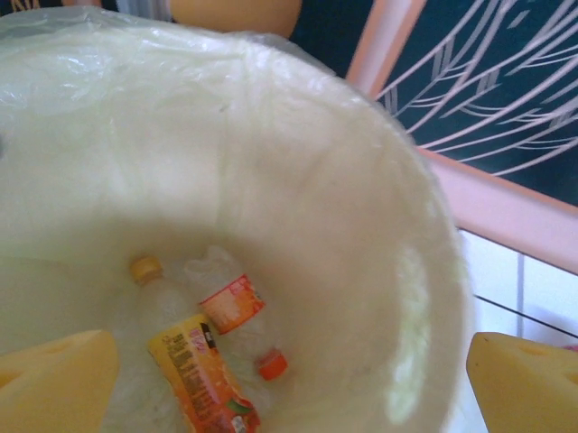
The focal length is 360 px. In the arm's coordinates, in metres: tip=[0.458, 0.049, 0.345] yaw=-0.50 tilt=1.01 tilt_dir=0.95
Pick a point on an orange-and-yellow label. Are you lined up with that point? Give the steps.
Orange-and-yellow label: at (203, 379)
Spot straight below the gripper: (233, 404)
Error right in the image: about -0.029 m
Error up in the image: about 0.020 m
Image right, in the arm's axes = (cos(yaw), sin(yaw)) = (cos(-0.50), sin(-0.50)) = (0.878, -0.479)
Image up, in the arm's axes = (-sin(yaw), cos(yaw)) = (0.479, 0.878)
Move = error right * image right + error up * image up = -0.029 * (0.878, -0.479) + 0.020 * (0.479, 0.878) = (-0.016, 0.031) m
New position = tip + move = (0.458, 0.049) + (-0.016, 0.031) = (0.442, 0.080) m
Length of the move = sqrt((-0.016)^2 + 0.031^2) = 0.035 m
Lined up (within 0.02 m)? 0.035 >= 0.02, so no
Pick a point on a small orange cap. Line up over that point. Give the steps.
Small orange cap: at (270, 363)
Spot straight below the gripper: (233, 404)
Error right in the image: about 0.037 m
Error up in the image: about 0.040 m
Image right, in the arm's axes = (cos(yaw), sin(yaw)) = (cos(-0.50), sin(-0.50)) = (0.878, -0.479)
Image up, in the arm's axes = (-sin(yaw), cos(yaw)) = (0.479, 0.878)
Move = error right * image right + error up * image up = 0.037 * (0.878, -0.479) + 0.040 * (0.479, 0.878) = (0.052, 0.017) m
New position = tip + move = (0.458, 0.049) + (0.052, 0.017) = (0.510, 0.066) m
Length of the move = sqrt(0.052^2 + 0.017^2) = 0.055 m
Already lined up (within 0.02 m)? 0.055 >= 0.02, so no
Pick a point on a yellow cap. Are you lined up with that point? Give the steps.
Yellow cap: at (145, 268)
Spot straight below the gripper: (233, 404)
Error right in the image: about -0.103 m
Error up in the image: about 0.128 m
Image right, in the arm's axes = (cos(yaw), sin(yaw)) = (cos(-0.50), sin(-0.50)) = (0.878, -0.479)
Image up, in the arm's axes = (-sin(yaw), cos(yaw)) = (0.479, 0.878)
Move = error right * image right + error up * image up = -0.103 * (0.878, -0.479) + 0.128 * (0.479, 0.878) = (-0.029, 0.162) m
New position = tip + move = (0.458, 0.049) + (-0.029, 0.162) = (0.429, 0.211) m
Length of the move = sqrt((-0.029)^2 + 0.162^2) = 0.165 m
Lined up (within 0.02 m)? 0.165 >= 0.02, so no
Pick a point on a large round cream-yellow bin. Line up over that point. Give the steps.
Large round cream-yellow bin: at (424, 271)
Spot straight below the gripper: (233, 404)
Error right in the image: about 0.078 m
Error up in the image: about 0.049 m
Image right, in the arm's axes = (cos(yaw), sin(yaw)) = (cos(-0.50), sin(-0.50)) = (0.878, -0.479)
Image up, in the arm's axes = (-sin(yaw), cos(yaw)) = (0.479, 0.878)
Move = error right * image right + error up * image up = 0.078 * (0.878, -0.479) + 0.049 * (0.479, 0.878) = (0.092, 0.006) m
New position = tip + move = (0.458, 0.049) + (0.092, 0.006) = (0.550, 0.055) m
Length of the move = sqrt(0.092^2 + 0.006^2) = 0.092 m
Already lined up (within 0.02 m)? 0.092 >= 0.02, so no
